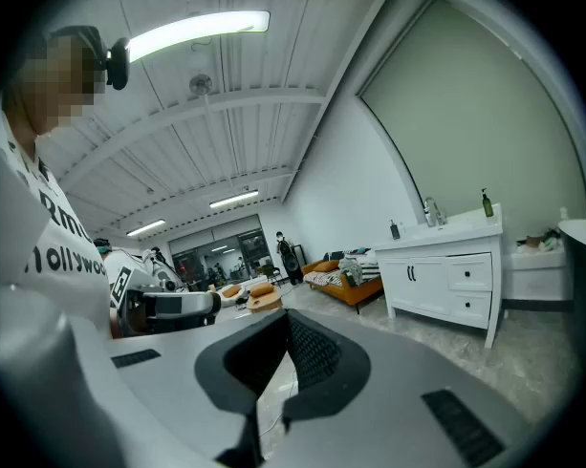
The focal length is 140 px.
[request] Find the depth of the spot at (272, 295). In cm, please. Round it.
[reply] 189 centimetres, roughly.
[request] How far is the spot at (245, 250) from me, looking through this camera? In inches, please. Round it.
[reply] It's about 178 inches away.
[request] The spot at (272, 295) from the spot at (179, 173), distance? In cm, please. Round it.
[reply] roughly 268 centimetres
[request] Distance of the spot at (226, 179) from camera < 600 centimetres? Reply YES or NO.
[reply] YES
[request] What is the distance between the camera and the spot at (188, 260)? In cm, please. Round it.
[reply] Somewhere near 407 centimetres.
